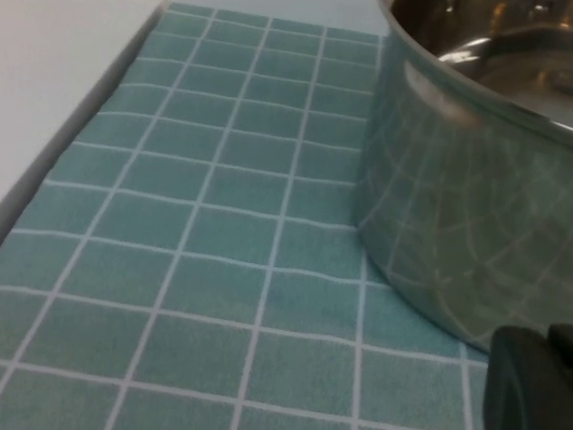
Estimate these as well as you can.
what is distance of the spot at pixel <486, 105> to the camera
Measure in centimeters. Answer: ~24.1 cm
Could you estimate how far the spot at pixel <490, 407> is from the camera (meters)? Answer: ~0.115 m
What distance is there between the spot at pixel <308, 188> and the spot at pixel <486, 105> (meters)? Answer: ~0.188 m
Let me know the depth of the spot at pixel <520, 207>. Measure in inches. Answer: ~10.1 in
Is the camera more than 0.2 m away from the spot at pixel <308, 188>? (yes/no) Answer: yes
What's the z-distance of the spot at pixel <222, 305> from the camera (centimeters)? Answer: ~33.3 cm
